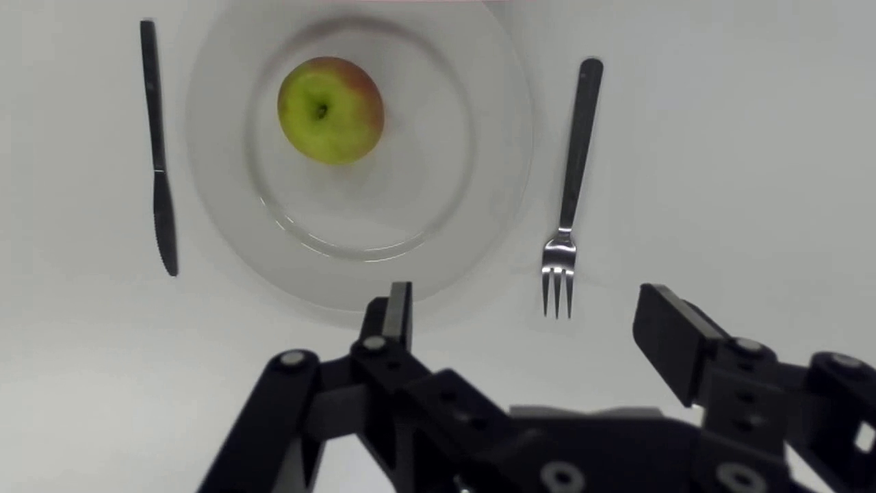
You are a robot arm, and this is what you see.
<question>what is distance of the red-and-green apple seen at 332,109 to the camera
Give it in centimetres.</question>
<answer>28.9 centimetres</answer>
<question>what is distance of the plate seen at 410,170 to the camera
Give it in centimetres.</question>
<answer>35.6 centimetres</answer>
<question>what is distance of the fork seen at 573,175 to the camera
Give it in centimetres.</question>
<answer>34.7 centimetres</answer>
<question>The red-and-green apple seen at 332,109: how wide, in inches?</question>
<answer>2.7 inches</answer>
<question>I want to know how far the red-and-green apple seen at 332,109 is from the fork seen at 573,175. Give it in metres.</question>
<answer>0.180 metres</answer>
